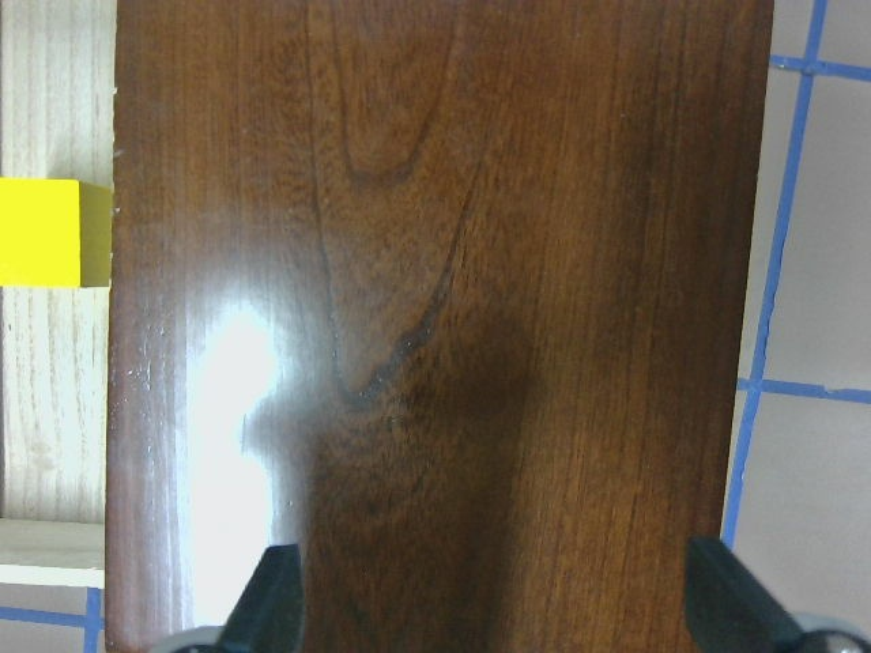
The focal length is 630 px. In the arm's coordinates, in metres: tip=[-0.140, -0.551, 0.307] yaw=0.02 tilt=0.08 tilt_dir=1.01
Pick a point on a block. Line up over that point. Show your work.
Block: at (56, 221)
Spot straight below the gripper: (461, 456)
Gap right in the picture ≈ -0.179 m
Gap up in the picture ≈ 0.105 m
Picture right, in the arm's axes = (cos(yaw), sin(yaw)) = (cos(0.02), sin(0.02)) = (1.000, 0.020)
Picture up, in the arm's axes = (-sin(yaw), cos(yaw)) = (-0.020, 1.000)
Move = gap right × picture right + gap up × picture up = -0.179 × (1.000, 0.020) + 0.105 × (-0.020, 1.000) = (-0.181, 0.101) m
New position = tip + move = (-0.140, -0.551) + (-0.181, 0.101) = (-0.321, -0.450) m
Length of the move = √((-0.181)² + 0.101²) = 0.207 m
Lined up before the move (within 0.02 m)? 0.207 ≥ 0.02, so no
